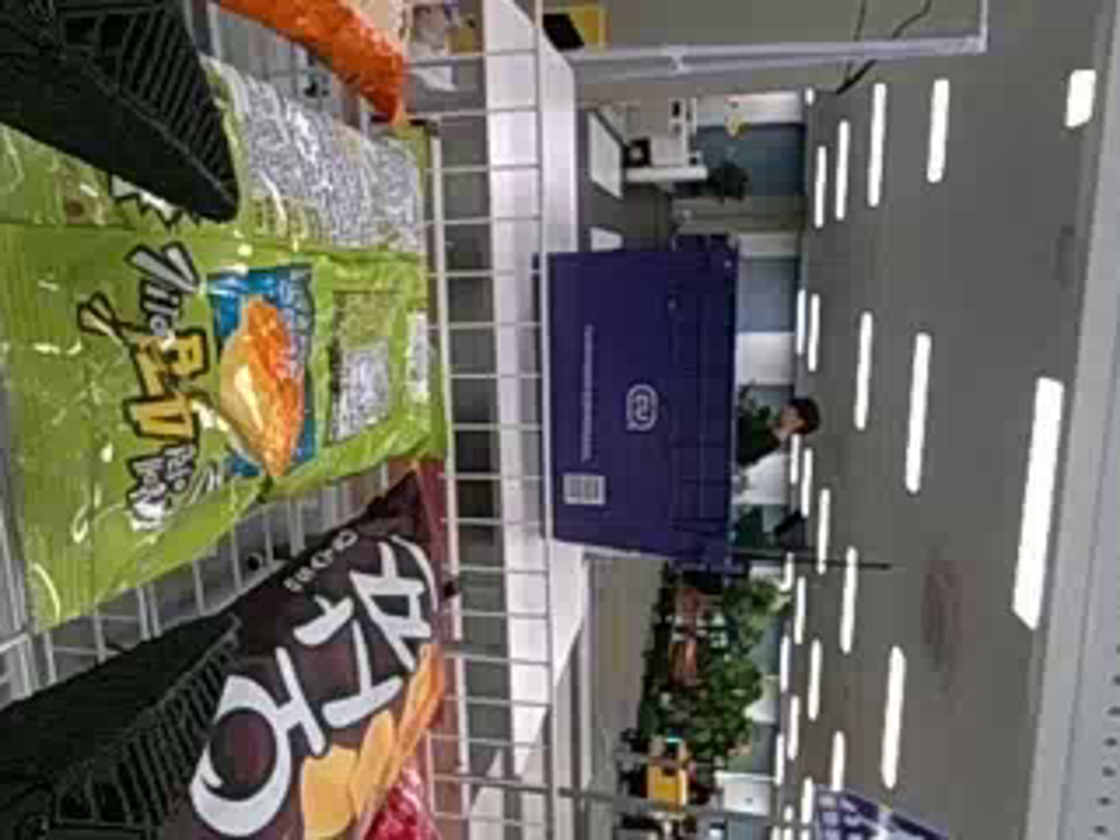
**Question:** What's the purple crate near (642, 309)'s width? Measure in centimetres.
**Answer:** about 29.3 centimetres

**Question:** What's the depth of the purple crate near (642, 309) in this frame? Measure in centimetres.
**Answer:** about 120.1 centimetres

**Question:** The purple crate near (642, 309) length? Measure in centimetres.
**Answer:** about 49.1 centimetres

